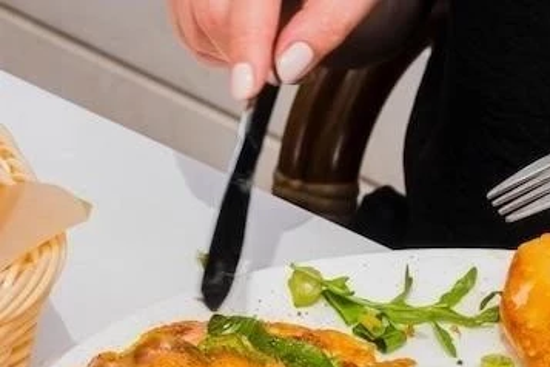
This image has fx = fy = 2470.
Judging by the image, how wide do you think the herb garnish at <393, 310> is? -> Approx. 32 mm.
For this image, determine the depth of the table knife at <236, 201>. -> Approx. 933 mm.
How long does the herb garnish at <393, 310> measure from end to end? -> Approx. 77 mm.
Give the depth of the herb garnish at <393, 310> relative to the camera. -> Approx. 919 mm.
Next, the distance between the table knife at <236, 201> and the herb garnish at <393, 310>. -> Approx. 74 mm.
